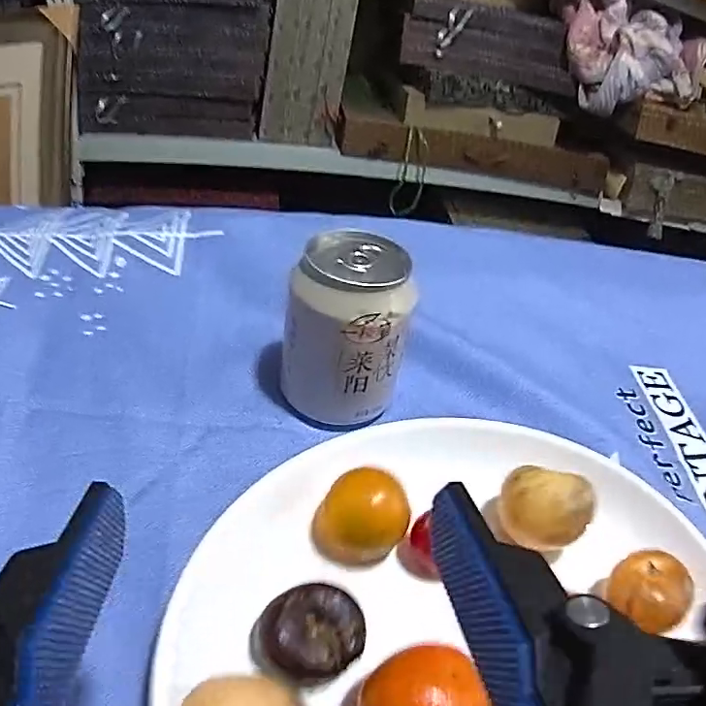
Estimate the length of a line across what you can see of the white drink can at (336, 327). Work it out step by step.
True span: about 6.0 cm
Opposite edges: (285, 322), (406, 334)
Span in pixels = sqrt((406 - 285)^2 + (334 - 322)^2) = 122 px
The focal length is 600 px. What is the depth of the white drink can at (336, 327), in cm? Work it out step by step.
Depth = focal length * true span / span in pixels = 600 * 6.0 / 122 = 29.5 cm
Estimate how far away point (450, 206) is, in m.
1.252
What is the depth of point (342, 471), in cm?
25.8
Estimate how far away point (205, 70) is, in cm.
112.0
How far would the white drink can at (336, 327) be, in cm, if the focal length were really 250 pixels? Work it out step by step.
Depth = focal length * true span / span in pixels = 250 * 6.0 / 122 = 12.3 cm
